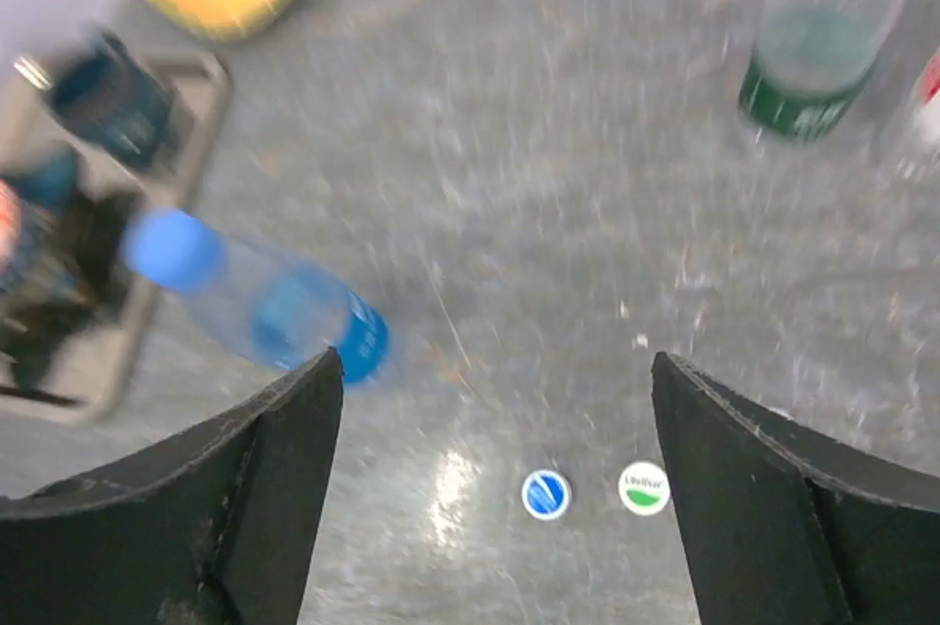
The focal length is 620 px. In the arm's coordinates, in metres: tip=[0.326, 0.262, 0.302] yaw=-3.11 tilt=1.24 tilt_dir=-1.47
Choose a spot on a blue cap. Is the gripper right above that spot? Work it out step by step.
Blue cap: pixel (170, 248)
Spot straight below the gripper: (591, 466)
Gap right in the image: about -0.154 m
Gap up in the image: about 0.074 m
Image right, in the arm's axes = (cos(yaw), sin(yaw)) = (cos(-3.11), sin(-3.11)) = (-1.000, -0.032)
Image up, in the arm's axes = (-sin(yaw), cos(yaw)) = (0.032, -1.000)
Move = gap right * image right + gap up * image up = -0.154 * (-1.000, -0.032) + 0.074 * (0.032, -1.000) = (0.156, -0.069) m
Target = tip + move = (0.326, 0.262) + (0.156, -0.069) = (0.482, 0.193) m
Length of the move = sqrt(0.156^2 + (-0.069)^2) = 0.171 m
Lined up (within 0.02 m)? 0.171 >= 0.02, so no
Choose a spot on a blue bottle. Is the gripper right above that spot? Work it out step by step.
Blue bottle: pixel (265, 303)
Spot straight below the gripper: (591, 466)
Gap right in the image: about -0.141 m
Gap up in the image: about 0.067 m
Image right, in the arm's axes = (cos(yaw), sin(yaw)) = (cos(-3.11), sin(-3.11)) = (-1.000, -0.032)
Image up, in the arm's axes = (-sin(yaw), cos(yaw)) = (0.032, -1.000)
Move = gap right * image right + gap up * image up = -0.141 * (-1.000, -0.032) + 0.067 * (0.032, -1.000) = (0.143, -0.062) m
Target = tip + move = (0.326, 0.262) + (0.143, -0.062) = (0.469, 0.200) m
Length of the move = sqrt(0.143^2 + (-0.062)^2) = 0.156 m
Lined up (within 0.02 m)? 0.156 >= 0.02, so no
